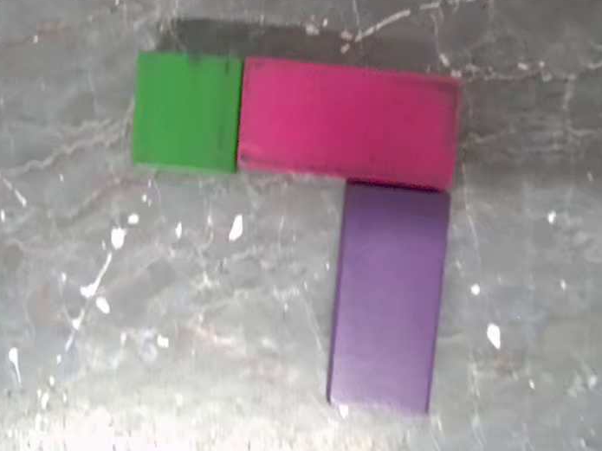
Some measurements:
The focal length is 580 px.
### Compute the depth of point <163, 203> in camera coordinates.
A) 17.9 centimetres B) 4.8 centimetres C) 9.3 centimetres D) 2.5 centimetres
A

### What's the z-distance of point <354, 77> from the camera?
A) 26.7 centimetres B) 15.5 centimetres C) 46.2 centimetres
B

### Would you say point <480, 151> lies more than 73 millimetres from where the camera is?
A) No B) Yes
B

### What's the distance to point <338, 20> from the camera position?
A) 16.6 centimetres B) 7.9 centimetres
A

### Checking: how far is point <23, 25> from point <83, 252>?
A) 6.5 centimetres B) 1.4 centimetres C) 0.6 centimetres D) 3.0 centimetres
A

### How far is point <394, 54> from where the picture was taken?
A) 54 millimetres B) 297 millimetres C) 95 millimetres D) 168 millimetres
D

